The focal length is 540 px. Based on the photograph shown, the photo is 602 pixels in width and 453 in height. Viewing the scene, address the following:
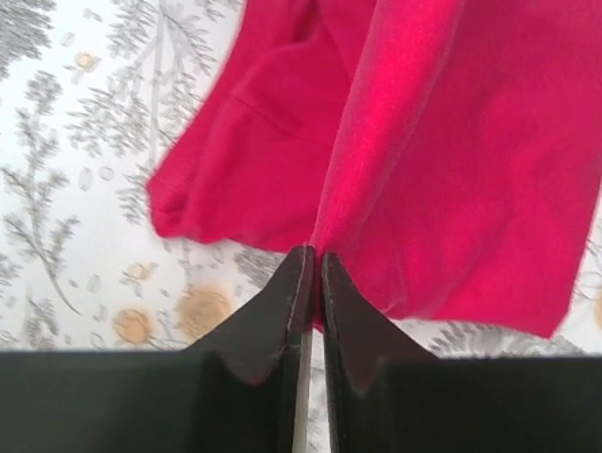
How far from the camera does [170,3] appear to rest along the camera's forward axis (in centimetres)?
28.7

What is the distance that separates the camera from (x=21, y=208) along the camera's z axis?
0.288 meters

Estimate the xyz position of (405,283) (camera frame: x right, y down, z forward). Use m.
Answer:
(0.049, 0.027, 0.254)

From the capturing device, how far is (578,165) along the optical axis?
27.6 centimetres

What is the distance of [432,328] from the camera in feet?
0.972

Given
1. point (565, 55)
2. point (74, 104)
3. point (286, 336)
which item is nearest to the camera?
point (286, 336)

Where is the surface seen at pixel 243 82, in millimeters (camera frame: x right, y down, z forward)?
(-30, -75, 277)

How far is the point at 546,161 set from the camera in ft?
0.888

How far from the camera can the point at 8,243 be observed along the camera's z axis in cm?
28.8

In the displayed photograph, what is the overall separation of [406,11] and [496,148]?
0.129m

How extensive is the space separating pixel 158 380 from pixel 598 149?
30.1cm

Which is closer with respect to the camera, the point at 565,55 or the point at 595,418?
the point at 595,418

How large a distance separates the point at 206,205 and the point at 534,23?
0.190 metres

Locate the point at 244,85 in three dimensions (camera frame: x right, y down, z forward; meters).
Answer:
(-0.029, -0.074, 0.277)

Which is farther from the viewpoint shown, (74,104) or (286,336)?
(74,104)

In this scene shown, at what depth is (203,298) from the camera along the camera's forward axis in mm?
292

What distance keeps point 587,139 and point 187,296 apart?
229mm

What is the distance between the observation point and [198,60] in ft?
0.947

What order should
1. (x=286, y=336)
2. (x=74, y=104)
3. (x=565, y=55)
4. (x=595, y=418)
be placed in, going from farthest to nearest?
(x=74, y=104) → (x=565, y=55) → (x=286, y=336) → (x=595, y=418)

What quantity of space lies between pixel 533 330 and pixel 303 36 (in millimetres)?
201

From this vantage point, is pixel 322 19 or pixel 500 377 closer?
pixel 500 377

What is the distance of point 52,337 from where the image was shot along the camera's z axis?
0.290 metres

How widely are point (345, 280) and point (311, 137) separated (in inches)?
6.83
